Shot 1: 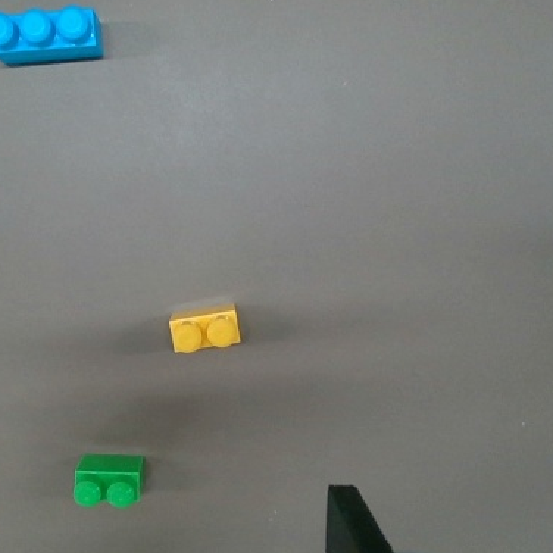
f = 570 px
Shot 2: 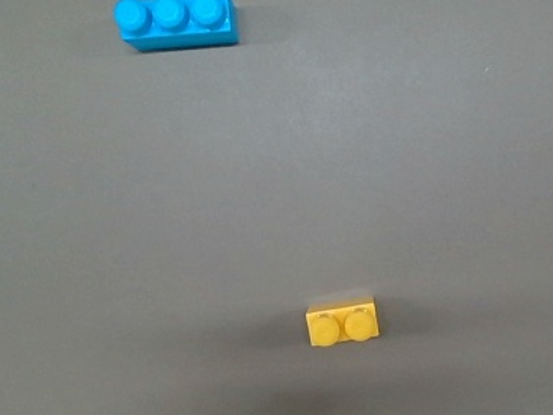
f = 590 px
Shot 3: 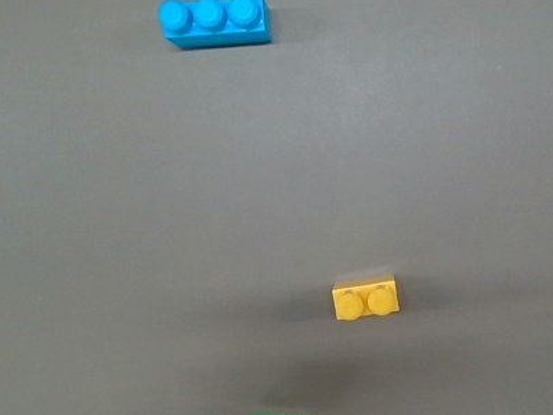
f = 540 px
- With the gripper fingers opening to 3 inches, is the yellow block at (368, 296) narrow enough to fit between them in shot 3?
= yes
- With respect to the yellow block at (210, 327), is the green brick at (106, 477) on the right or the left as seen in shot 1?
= left
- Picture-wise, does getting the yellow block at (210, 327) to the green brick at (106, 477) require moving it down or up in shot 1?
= down
